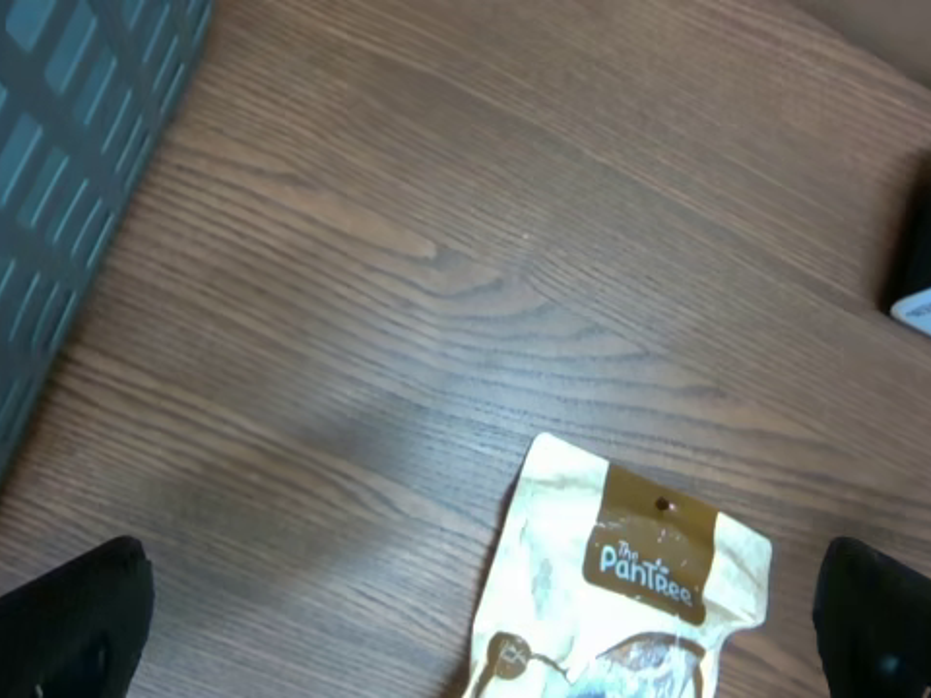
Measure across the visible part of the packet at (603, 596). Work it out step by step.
True span ~ 12.7 cm
Endpoints: (494, 562), (727, 635)
Apparent span = sqrt((727 - 494)**2 + (635 - 562)**2) = 244 px
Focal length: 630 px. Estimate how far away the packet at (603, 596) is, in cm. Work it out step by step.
Distance = focal length * true span / apparent span = 630 * 12.7 / 244 = 32.8 cm
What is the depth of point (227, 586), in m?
0.30
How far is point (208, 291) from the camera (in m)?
0.31
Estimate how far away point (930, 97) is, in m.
0.42
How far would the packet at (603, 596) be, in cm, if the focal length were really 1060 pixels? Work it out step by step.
Distance = focal length * true span / apparent span = 1060 * 12.7 / 244 = 55.2 cm
